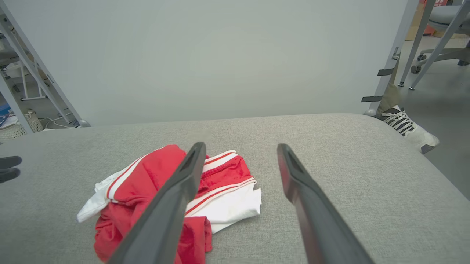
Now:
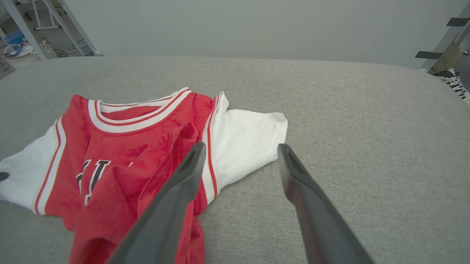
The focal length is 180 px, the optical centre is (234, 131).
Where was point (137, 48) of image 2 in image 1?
[121, 115]
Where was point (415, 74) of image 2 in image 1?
[356, 119]
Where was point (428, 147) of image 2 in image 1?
[371, 182]
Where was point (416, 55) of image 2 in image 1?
[361, 100]
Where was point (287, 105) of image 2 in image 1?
[250, 159]
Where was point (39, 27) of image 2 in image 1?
[26, 98]
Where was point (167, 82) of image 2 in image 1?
[146, 148]
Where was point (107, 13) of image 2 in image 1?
[94, 88]
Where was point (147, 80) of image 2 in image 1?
[127, 147]
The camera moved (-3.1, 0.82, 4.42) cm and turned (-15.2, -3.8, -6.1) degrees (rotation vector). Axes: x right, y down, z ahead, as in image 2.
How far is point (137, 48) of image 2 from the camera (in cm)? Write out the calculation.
Match in image 1: (121, 115)
Lens distortion: small
Corrected for the turn = (121, 115) rotated by (15.2, 3.8, 6.1) degrees = (135, 54)
Shift in y = 54 - 48 = 6 px, too small to triangulate
Estimated depth ~ 67.0 cm
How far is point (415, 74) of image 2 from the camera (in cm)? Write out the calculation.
Match in image 1: (356, 119)
Lens distortion: too large to triangulate
Estimated depth ~ 32.1 cm
